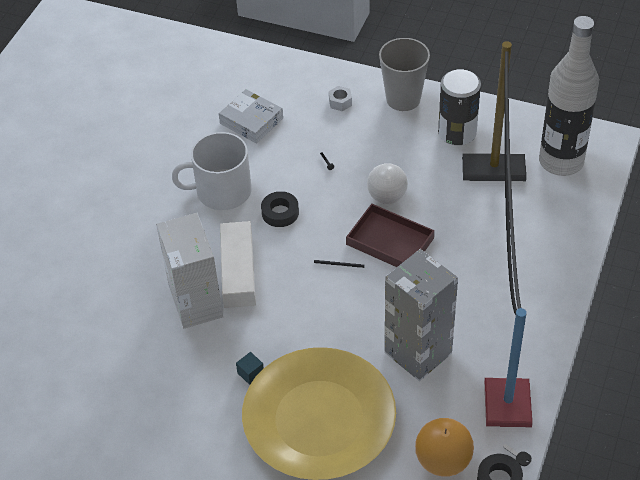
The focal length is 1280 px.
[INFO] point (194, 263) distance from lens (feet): 6.1
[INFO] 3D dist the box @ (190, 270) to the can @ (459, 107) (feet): 1.8
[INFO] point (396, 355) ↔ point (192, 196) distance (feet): 1.5
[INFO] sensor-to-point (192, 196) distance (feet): 7.0
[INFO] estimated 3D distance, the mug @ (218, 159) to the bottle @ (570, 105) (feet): 1.9
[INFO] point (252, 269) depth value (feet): 6.5
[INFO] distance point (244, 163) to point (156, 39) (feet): 1.5
